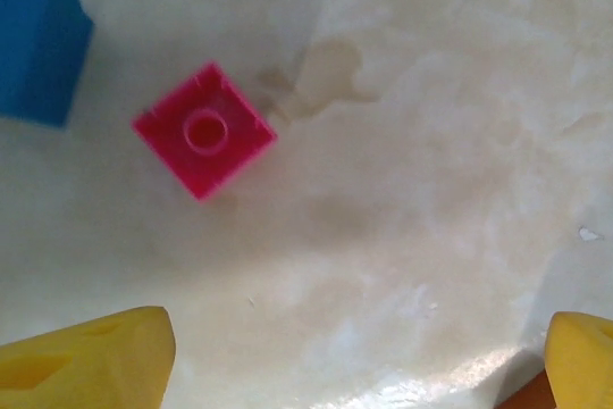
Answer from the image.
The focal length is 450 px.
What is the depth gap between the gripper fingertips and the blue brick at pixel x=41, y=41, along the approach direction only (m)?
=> 0.058
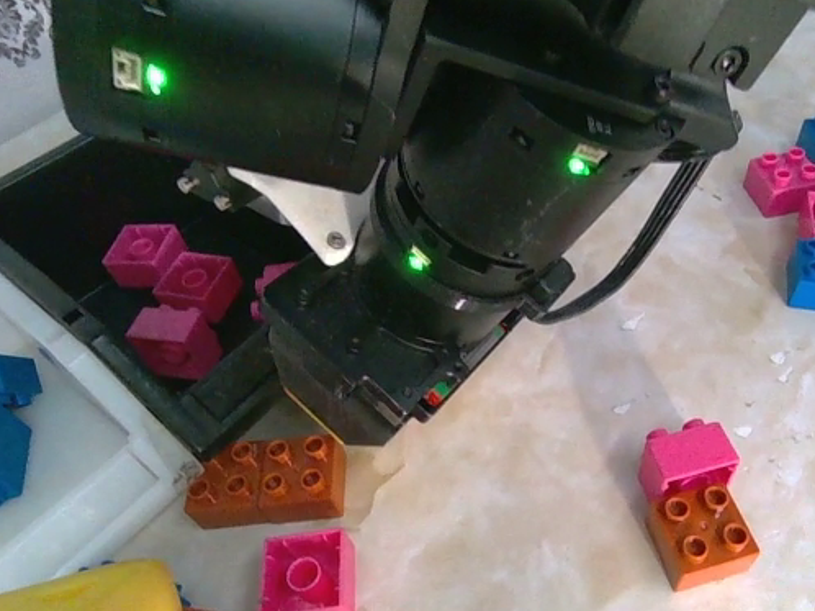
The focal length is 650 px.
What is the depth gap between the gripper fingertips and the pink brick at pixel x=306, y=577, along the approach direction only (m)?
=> 0.117
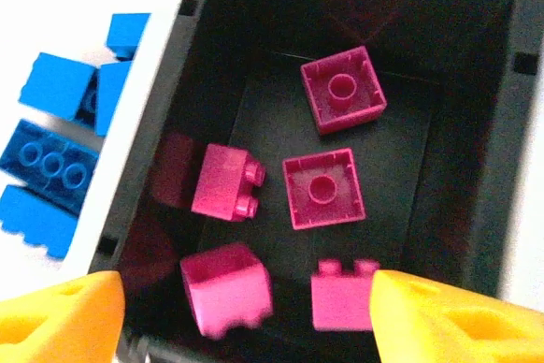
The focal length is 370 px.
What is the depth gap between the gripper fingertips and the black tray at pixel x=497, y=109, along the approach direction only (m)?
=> 0.034
